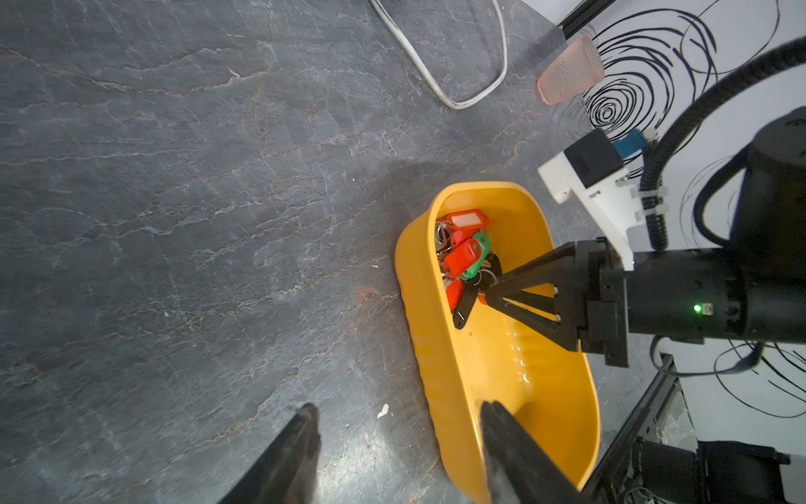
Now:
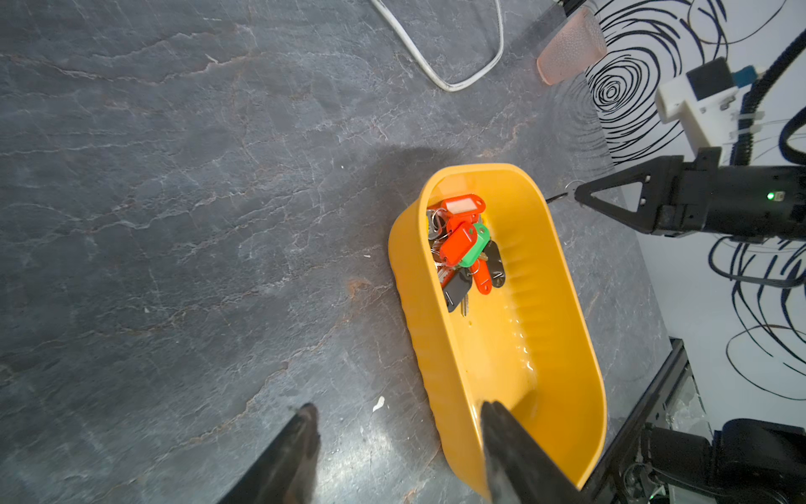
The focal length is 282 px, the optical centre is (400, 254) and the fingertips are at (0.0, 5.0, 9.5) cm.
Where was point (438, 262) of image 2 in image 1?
[442, 272]
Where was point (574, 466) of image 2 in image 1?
[571, 471]
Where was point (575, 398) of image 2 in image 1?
[569, 410]
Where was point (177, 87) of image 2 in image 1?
[201, 100]
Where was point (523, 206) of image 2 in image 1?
[525, 221]
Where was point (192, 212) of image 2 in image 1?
[212, 220]
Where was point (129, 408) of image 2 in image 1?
[147, 409]
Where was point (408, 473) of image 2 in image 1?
[410, 480]
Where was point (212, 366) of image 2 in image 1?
[226, 370]
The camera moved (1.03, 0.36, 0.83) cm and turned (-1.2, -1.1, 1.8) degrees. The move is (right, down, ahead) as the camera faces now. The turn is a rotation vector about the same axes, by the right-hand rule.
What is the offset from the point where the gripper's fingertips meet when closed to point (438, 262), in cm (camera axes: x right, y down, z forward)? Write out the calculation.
Match in image 1: (442, 272)
Lens distortion: small
Corrected for the turn = (442, 272) rotated by (1.2, 1.1, -1.8) degrees = (448, 265)
Disparity in x = 448 - 438 = 10 px
Pixels from centre = 448 - 400 = 48 px
Depth = (focal length * move right - pixels from centre * move ahead) / disparity = (282 * 1.03 - 48 * 0.83) / 10 = (290.46 - 39.84) / 10 = 250.62 / 10 = 25.1 cm
Right of the camera = (x - centre x) * depth / focal length = (438 - 400) * 25.1 / 282 = 3.4 cm
Down from the camera = (y - centre y) * depth / focal length = (262 - 254) * 25.1 / 282 = 0.7 cm
From the fingertips = (right, down, depth) - fingertips = (3.4, 0.7, 25.1) - (0.0, 5.0, 9.5) = (3.4, -4.3, 15.6) cm
Would the fingertips close on that exact spot? no
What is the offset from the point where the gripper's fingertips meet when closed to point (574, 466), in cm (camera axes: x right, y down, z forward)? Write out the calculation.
Match in image 1: (571, 471)
Lens distortion: small
Corrected for the turn = (571, 471) rotated by (1.2, 1.1, -1.8) degrees = (582, 459)
Disparity in x = 582 - 574 = 8 px, too small to triangulate
Estimated depth: about 22.8 cm
Right of the camera: about 14.1 cm
Down from the camera: about 16.1 cm
From the fingertips = (right, down, depth) - fingertips = (14.1, 16.1, 22.8) - (0.0, 5.0, 9.5) = (14.1, 11.1, 13.3) cm
Would the fingertips close on that exact spot? no
